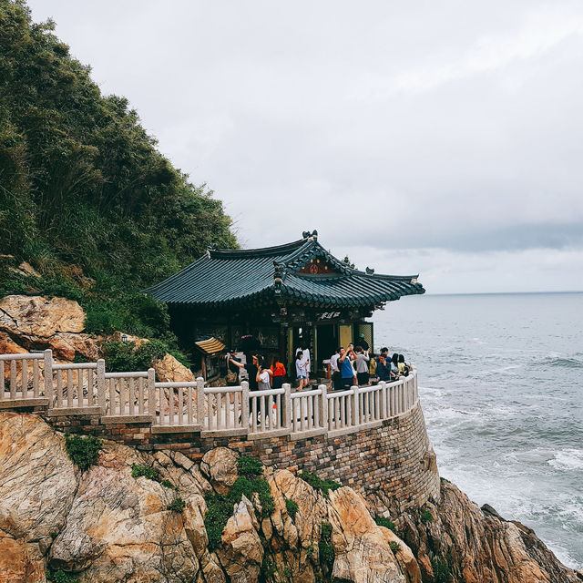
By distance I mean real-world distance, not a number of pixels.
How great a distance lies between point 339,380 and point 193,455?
554cm

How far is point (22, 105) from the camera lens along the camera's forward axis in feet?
63.9

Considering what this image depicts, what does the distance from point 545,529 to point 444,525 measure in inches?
396

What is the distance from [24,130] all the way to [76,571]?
15.9 metres

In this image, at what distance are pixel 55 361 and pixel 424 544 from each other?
39.2ft

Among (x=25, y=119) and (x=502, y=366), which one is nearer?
(x=25, y=119)

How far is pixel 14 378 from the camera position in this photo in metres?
10.6

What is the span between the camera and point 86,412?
10945 mm

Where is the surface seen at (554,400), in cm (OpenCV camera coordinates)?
(2468, 1022, 4366)

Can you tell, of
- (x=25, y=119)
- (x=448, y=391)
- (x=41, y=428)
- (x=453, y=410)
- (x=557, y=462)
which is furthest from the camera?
(x=448, y=391)

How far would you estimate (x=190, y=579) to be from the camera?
9.94 m

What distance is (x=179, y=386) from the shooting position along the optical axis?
11242 mm

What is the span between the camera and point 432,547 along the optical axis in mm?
14000

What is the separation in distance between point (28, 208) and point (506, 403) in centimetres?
4137

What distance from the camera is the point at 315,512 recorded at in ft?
38.3

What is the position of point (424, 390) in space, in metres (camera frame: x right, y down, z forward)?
(13.92, 10.38, 48.81)

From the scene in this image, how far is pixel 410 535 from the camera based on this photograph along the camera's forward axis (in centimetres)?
1365

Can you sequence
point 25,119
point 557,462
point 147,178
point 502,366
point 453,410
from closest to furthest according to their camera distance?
point 25,119 < point 147,178 < point 557,462 < point 453,410 < point 502,366

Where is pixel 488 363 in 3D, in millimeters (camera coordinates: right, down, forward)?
(27998, 10281, 66000)

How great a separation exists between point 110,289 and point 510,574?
17.0 m

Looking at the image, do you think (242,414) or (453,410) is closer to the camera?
(242,414)

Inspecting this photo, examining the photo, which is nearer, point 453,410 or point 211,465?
point 211,465

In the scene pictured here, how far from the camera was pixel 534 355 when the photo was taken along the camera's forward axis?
73000mm
